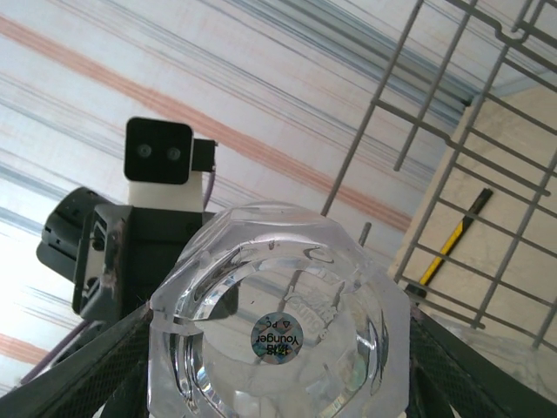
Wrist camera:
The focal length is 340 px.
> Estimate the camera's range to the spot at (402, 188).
Roughly 664 millimetres
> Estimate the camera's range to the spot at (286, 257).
Roughly 83 millimetres
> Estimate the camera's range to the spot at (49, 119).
Roughly 596 millimetres
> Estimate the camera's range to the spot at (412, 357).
Roughly 81 millimetres
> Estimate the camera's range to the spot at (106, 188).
Roughly 618 millimetres
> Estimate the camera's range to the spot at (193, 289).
Roughly 84 millimetres
